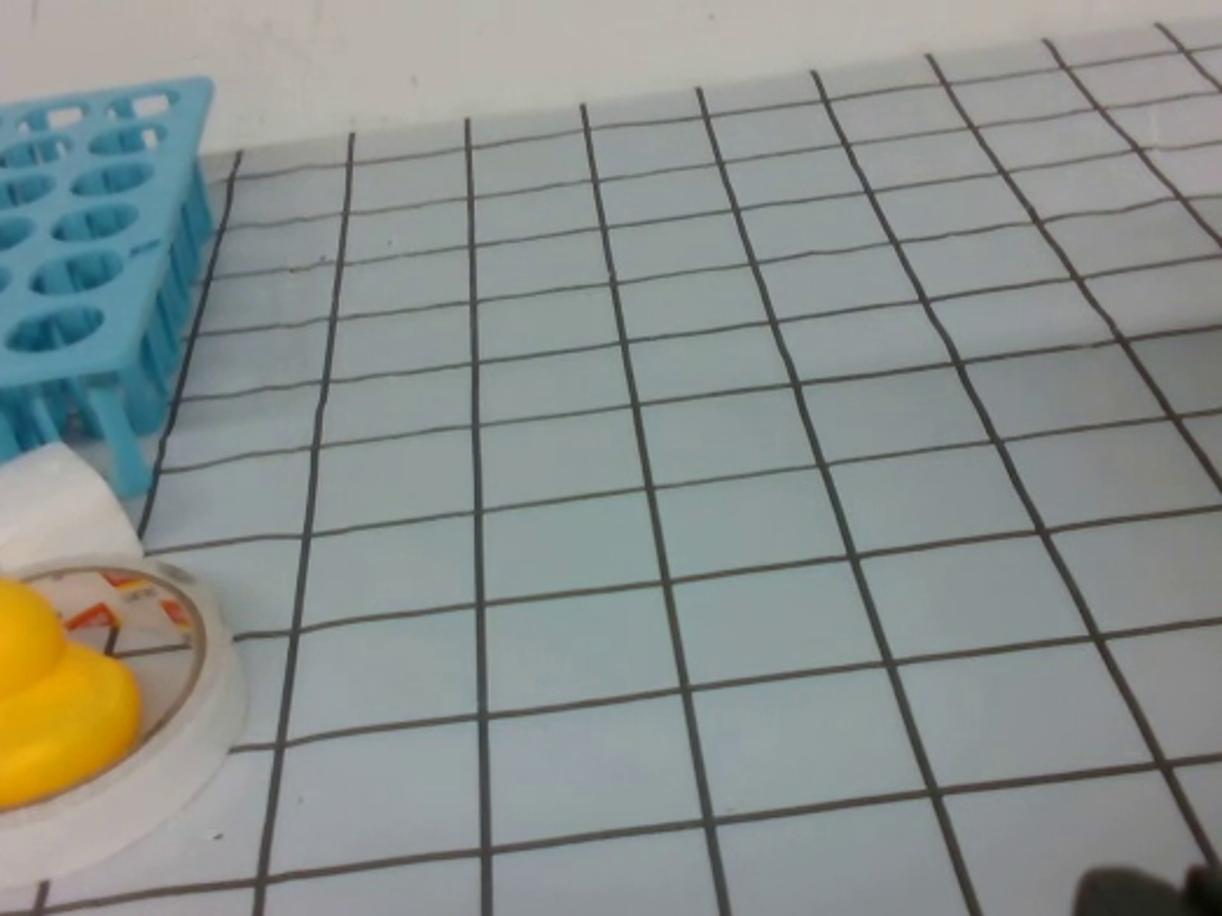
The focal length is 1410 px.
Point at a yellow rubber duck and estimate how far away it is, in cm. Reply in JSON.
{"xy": [40, 711], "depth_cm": 30.5}
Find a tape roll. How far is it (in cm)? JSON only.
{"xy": [167, 620], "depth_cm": 34.7}
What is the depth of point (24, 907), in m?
0.295
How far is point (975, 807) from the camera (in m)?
0.296
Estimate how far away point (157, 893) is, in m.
0.297
